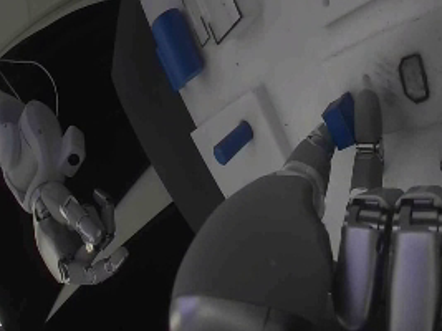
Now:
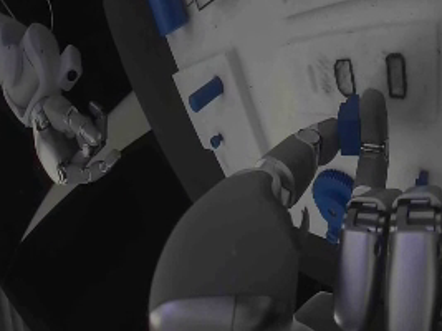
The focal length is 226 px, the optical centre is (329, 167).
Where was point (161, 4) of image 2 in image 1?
[172, 50]
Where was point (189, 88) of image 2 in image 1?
[212, 140]
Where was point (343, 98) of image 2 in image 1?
[413, 105]
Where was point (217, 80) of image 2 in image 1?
[245, 124]
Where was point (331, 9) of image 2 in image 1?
[386, 0]
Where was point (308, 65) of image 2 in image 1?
[364, 75]
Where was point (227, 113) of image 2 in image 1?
[260, 161]
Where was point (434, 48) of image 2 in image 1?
out of view
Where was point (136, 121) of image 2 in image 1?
[158, 196]
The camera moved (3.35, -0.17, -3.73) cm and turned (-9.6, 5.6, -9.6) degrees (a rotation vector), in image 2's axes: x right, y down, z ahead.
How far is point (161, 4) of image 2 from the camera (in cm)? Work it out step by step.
Match in image 1: (172, 50)
Lens distortion: too large to triangulate
Depth by eye ≈ 17.9 cm
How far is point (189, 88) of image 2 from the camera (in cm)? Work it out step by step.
Match in image 1: (212, 140)
Lens distortion: too large to triangulate
Depth by eye ≈ 26.2 cm
